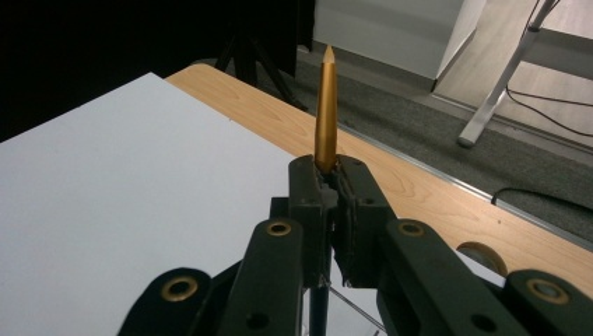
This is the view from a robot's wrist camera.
Question: Checking: how far is the spot at (553, 42) from the gold pen near (326, 105), in inches? Reply in plain English.
Answer: Roughly 61.6 inches in a straight line.

Question: Say which is nearer to the lens: the gold pen near (326, 105) or the spot at (383, 46). Reply in plain English.
Answer: The gold pen near (326, 105).

Question: Judging from the image, how far is the spot at (406, 209) from the spot at (376, 156), in inches? Reply in plain English.
Answer: Roughly 3.5 inches.

Question: Which sits in front relative to the camera, the spot at (509, 125) or the spot at (38, 130)? Reply in plain English.
Answer: Pretty sure it's the spot at (38, 130).

Question: The spot at (406, 209) and the spot at (376, 156): which of them is farther from the lens? Reply in plain English.
Answer: It's the spot at (376, 156).

Question: Work out whether the spot at (206, 112) or the spot at (553, 42) is the more distant one. Reply in plain English.
Answer: Probably the spot at (553, 42).

